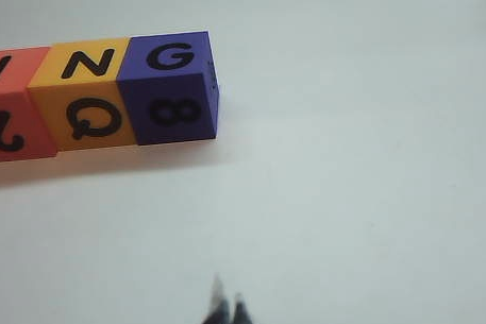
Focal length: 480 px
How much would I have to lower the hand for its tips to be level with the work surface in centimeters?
12.1
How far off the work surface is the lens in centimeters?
20.9
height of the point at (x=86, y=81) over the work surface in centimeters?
5.2
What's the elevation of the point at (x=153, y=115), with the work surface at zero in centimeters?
2.3
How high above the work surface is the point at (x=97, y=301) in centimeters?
0.0
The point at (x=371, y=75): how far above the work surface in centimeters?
0.0
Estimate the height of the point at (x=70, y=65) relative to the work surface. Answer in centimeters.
5.3
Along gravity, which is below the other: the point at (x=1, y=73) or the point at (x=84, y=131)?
point at (x=84, y=131)
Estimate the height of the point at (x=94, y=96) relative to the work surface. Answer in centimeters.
4.1
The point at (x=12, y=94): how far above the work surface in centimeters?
5.2
